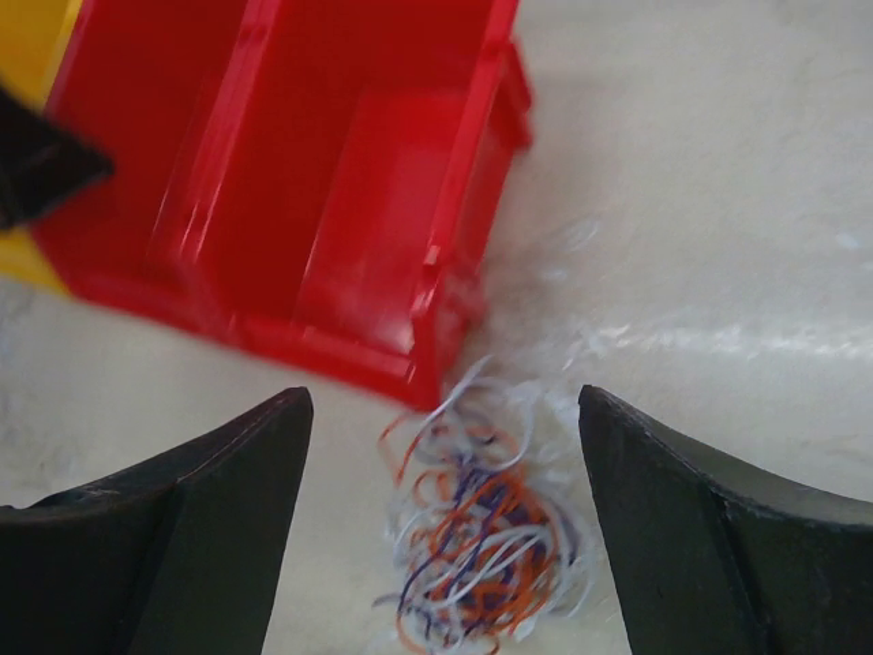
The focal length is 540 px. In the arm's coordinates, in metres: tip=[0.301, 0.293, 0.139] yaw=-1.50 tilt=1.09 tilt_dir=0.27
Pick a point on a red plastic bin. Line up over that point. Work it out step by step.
Red plastic bin: at (314, 150)
Where the gripper would land: (533, 415)
Offset right in the image ~ -0.105 m
Offset up in the image ~ 0.139 m
Image right, in the arm's axes = (cos(yaw), sin(yaw)) = (cos(-1.50), sin(-1.50)) = (0.071, -0.997)
Image up, in the arm's axes = (-sin(yaw), cos(yaw)) = (0.997, 0.071)
Move = offset right * image right + offset up * image up = -0.105 * (0.071, -0.997) + 0.139 * (0.997, 0.071) = (0.131, 0.115) m
Goal = tip + move = (0.301, 0.293) + (0.131, 0.115) = (0.432, 0.408) m
Distance to move = sqrt(0.131**2 + 0.115**2) = 0.174 m
Already lined up (within 0.02 m)? 0.174 >= 0.02, so no
